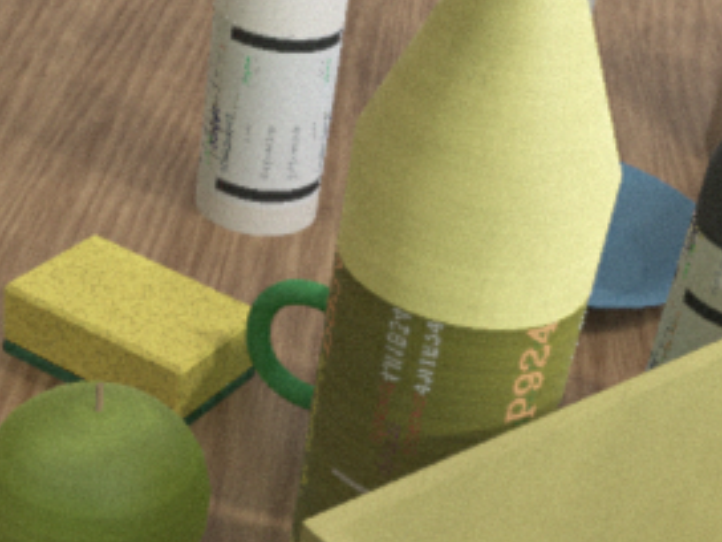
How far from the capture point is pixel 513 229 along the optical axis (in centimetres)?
39.6

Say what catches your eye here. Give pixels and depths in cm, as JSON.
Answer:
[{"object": "sponge", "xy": [128, 328], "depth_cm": 59.5}, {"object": "bottle", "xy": [481, 155], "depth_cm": 39.2}]

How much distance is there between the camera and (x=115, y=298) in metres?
0.61

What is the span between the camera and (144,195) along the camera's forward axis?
2.474 feet

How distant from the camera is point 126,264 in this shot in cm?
63.4

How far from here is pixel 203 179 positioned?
0.74 metres
